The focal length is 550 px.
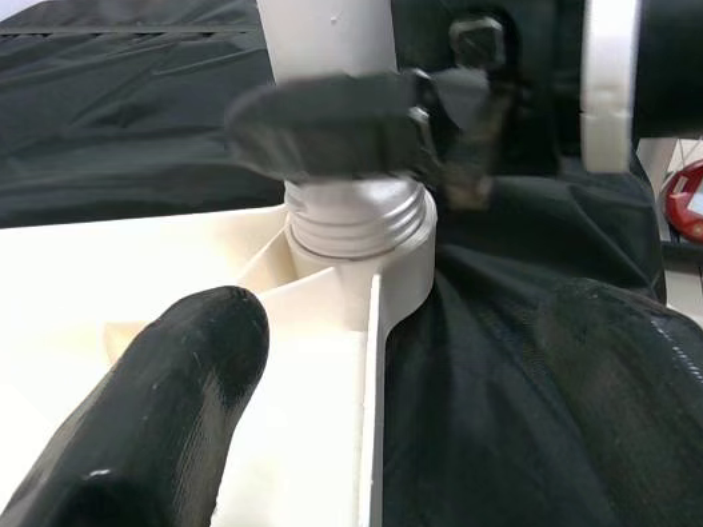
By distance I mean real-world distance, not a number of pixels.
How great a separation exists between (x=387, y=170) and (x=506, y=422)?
0.09 m

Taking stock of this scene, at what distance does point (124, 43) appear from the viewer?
48.9 cm

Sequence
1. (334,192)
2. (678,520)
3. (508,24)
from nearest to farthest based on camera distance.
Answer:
1. (678,520)
2. (508,24)
3. (334,192)

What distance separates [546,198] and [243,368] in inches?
7.31

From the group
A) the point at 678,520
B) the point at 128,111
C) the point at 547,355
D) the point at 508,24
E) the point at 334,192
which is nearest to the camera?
the point at 678,520

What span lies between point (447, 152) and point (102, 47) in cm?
44.7

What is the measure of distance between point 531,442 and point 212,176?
0.19 m

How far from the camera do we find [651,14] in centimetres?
11.7

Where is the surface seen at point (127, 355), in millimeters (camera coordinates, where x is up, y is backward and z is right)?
(-12, -72, -30)

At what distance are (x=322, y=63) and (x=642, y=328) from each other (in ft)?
0.38

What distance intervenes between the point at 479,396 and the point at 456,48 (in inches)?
4.19

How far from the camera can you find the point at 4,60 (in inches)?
18.36

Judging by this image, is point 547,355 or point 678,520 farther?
point 547,355

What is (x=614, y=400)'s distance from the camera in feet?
0.24

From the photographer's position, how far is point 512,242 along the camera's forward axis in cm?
22.4

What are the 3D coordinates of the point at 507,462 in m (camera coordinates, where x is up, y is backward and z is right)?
(-0.059, -0.155, 0.046)

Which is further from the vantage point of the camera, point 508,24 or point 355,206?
point 355,206

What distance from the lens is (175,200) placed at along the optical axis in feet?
0.84

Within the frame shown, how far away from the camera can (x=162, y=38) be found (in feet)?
1.63

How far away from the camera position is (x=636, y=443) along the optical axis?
6.7cm

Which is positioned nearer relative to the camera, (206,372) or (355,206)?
(206,372)

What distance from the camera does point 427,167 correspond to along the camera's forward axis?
0.468ft

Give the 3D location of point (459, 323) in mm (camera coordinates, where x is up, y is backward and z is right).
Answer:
(-22, -198, 40)
